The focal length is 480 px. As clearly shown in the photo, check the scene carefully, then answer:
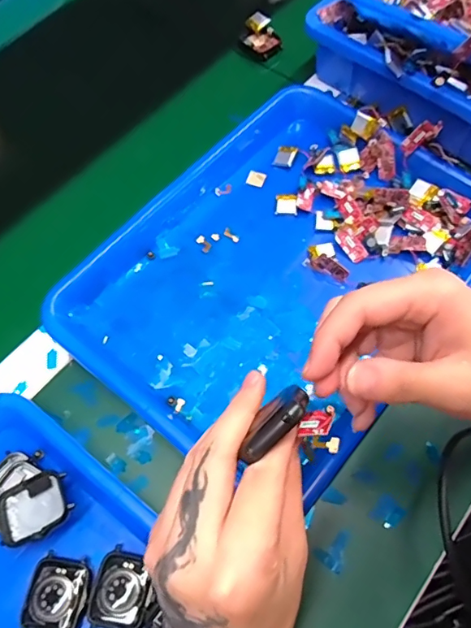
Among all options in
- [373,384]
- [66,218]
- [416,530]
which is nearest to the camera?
[373,384]

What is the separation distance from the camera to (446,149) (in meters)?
0.451

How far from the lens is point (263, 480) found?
0.201 m

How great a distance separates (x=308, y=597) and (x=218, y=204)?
321 millimetres

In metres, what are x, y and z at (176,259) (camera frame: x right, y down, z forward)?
(-0.049, -0.046, 0.417)

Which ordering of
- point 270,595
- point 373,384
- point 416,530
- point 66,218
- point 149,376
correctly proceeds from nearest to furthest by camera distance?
point 270,595 < point 373,384 < point 416,530 < point 149,376 < point 66,218

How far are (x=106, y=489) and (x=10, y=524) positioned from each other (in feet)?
0.205

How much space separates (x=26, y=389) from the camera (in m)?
0.377

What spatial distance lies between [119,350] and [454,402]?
0.820 feet

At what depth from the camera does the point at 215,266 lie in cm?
41.1

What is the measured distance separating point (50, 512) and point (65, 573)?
3.9 cm

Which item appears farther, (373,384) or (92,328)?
(92,328)

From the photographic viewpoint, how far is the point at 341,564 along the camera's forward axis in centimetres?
31.2

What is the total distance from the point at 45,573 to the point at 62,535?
27 mm

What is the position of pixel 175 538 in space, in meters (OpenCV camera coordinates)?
(-0.024, 0.091, 0.194)

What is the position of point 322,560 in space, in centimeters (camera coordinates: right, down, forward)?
(5.9, 16.6, 31.4)

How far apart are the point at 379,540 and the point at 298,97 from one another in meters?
0.391

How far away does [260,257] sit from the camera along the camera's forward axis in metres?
0.413

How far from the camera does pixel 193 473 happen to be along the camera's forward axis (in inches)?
8.03

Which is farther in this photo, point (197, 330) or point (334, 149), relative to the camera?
point (334, 149)

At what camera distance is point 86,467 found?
1.057 ft

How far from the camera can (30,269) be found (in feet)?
3.260

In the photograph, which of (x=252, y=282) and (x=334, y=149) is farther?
(x=334, y=149)
